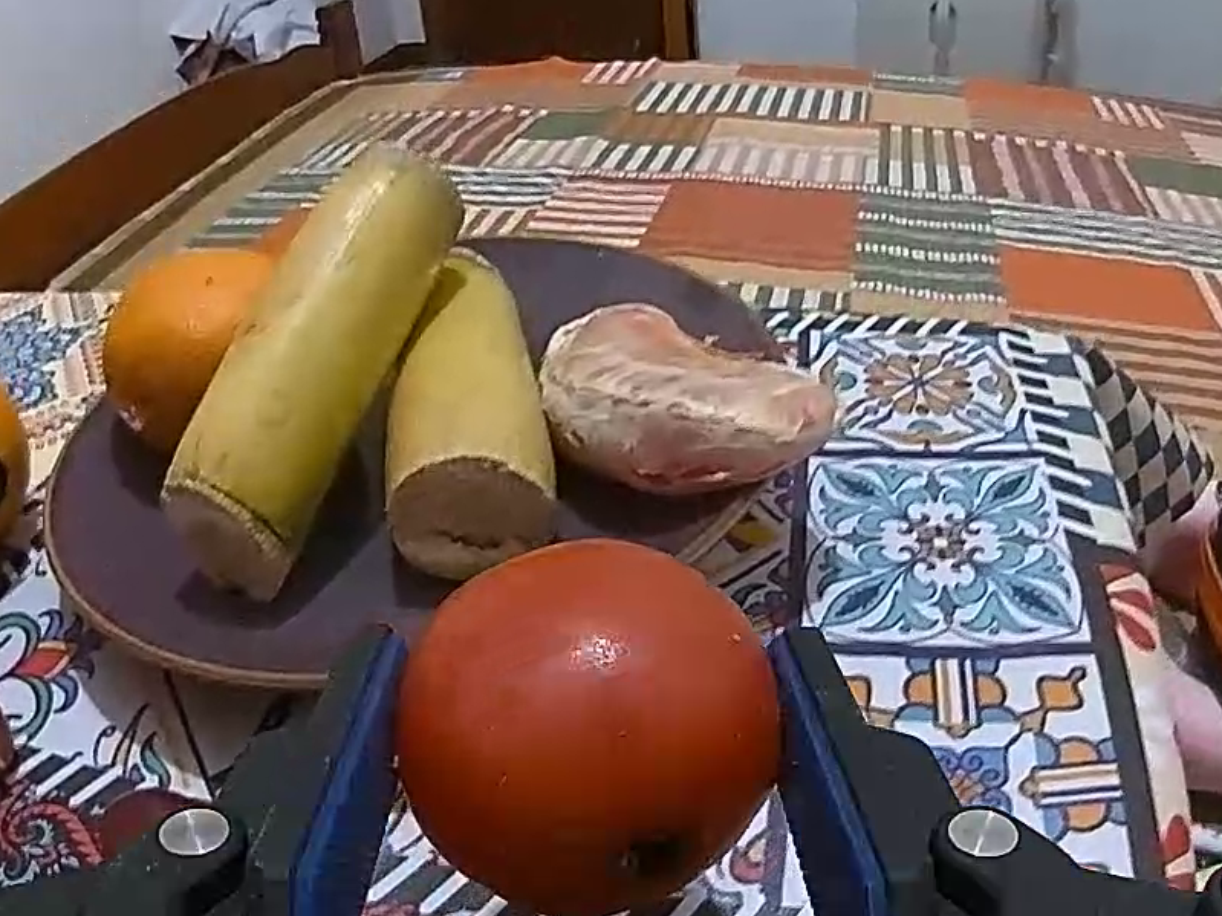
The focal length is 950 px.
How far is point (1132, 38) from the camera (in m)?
1.690
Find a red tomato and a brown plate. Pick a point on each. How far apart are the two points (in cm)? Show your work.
Red tomato: at (585, 717), depth ≈ 9.7 cm
Brown plate: at (126, 566), depth ≈ 20.4 cm
Difference across the image ≈ 10.7 cm
Depth difference = 20.4 − 9.7 = 10.7 cm
Straight-line distance = √(difference across the image² + depth difference²) = √(10.7² + 10.7²) = 15.1 cm
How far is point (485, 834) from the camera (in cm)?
9.9
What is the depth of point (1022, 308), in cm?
66.1
